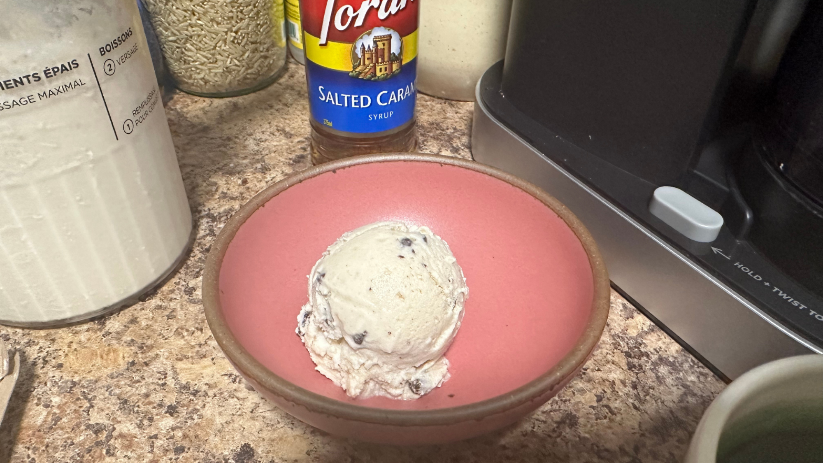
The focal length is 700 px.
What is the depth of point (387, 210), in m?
0.319
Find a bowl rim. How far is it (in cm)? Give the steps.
Pixel: (392, 413)
Edge pixels: (205, 301), (606, 315)
Apparent size = √((606 − 205)² + (315 − 301)²) = 401 px
Actual size ≈ 13.1 cm
Depth = focal length × actual size / apparent size = 700 × 13.1 / 401 = 22.9 cm
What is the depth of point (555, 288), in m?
0.279
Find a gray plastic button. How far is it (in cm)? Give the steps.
Pixel: (685, 214)
Edge pixels: (654, 195), (718, 232)
Apparent size = √((718 − 654)² + (232 − 195)²) = 74 px
Actual size ≈ 2.9 cm
Depth = focal length × actual size / apparent size = 700 × 2.9 / 74 = 27.4 cm
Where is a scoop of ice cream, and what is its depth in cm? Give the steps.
Pixel: (383, 310)
Edge pixels: (360, 396), (406, 225)
Apparent size = √((406 − 360)² + (396 − 225)²) = 177 px
Actual size ≈ 6.9 cm
Depth = focal length × actual size / apparent size = 700 × 6.9 / 177 = 27.3 cm
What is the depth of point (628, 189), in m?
0.297
